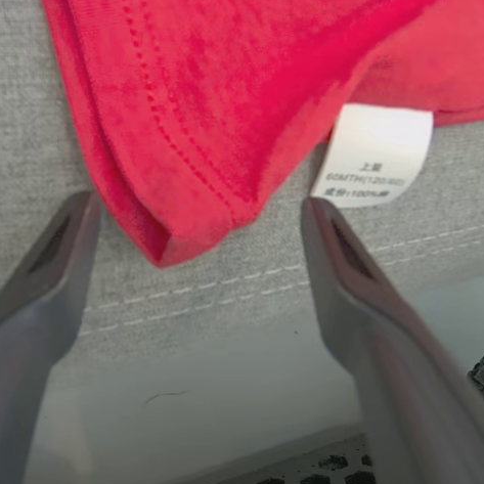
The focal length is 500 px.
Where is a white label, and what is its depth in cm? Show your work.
Location: (375, 149)
Endpoints: (355, 208), (392, 107)
Span in the image = √((392 − 355)² + (208 − 107)²) = 108 px
Real span ≈ 2.8 cm
Distance = focal length × real span / span in the image = 500 × 2.8 / 108 = 13.0 cm
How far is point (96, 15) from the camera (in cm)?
9.9
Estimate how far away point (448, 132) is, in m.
0.143
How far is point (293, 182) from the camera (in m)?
0.125
